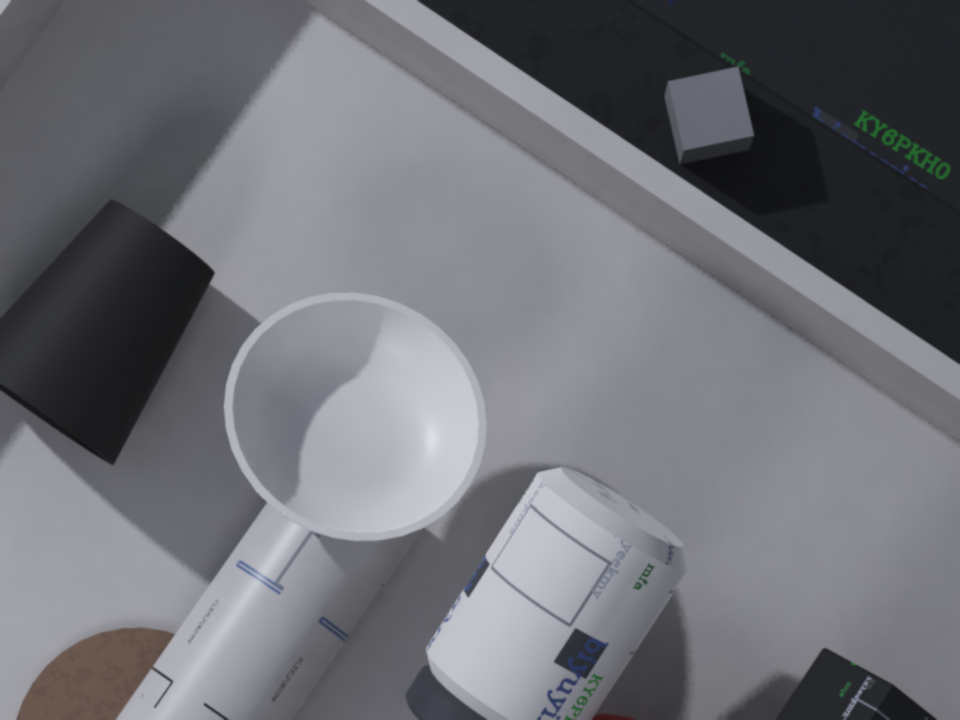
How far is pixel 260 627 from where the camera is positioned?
4.382ft

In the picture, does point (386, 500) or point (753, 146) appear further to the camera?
point (753, 146)

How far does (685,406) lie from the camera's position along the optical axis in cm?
140.5

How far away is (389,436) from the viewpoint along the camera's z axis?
1.348m

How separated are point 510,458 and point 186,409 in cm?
12.5

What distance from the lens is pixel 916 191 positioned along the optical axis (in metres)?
1.420

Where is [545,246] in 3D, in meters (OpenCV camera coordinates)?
(0.025, -0.044, 1.413)

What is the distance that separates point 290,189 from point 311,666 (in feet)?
0.628

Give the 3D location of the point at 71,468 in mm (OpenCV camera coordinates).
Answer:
(-156, 41, 1401)

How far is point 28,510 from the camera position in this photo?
139.9cm

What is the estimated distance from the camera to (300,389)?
53.04 inches

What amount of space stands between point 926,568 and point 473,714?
209 mm

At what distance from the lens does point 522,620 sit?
4.195ft

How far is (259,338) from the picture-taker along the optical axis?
1328 mm

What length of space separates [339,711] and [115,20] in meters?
0.281

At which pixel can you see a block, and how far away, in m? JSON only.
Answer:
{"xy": [709, 115], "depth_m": 1.396}
